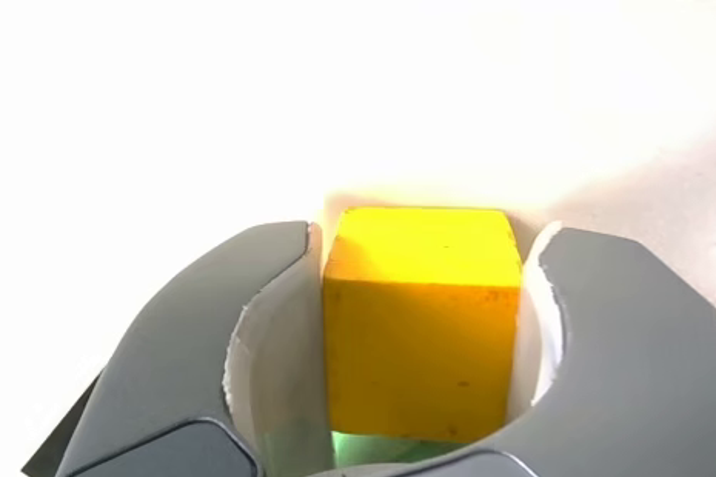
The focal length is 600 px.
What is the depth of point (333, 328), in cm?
12.0
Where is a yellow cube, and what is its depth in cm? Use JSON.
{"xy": [421, 282], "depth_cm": 11.5}
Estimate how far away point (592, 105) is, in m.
0.134
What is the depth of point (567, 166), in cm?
14.2
